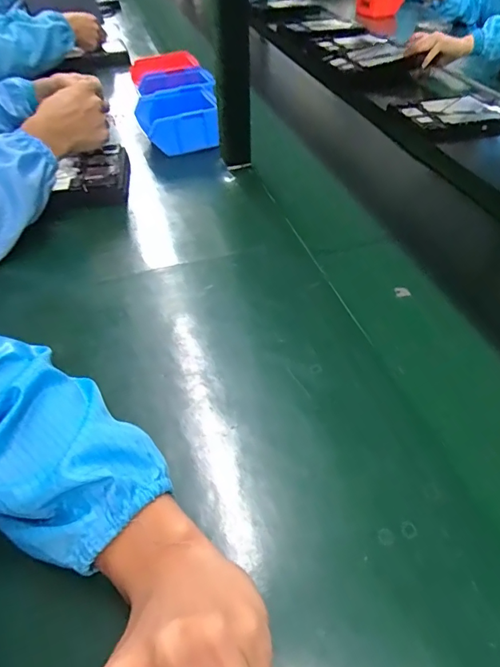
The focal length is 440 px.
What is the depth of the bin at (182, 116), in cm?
81.1
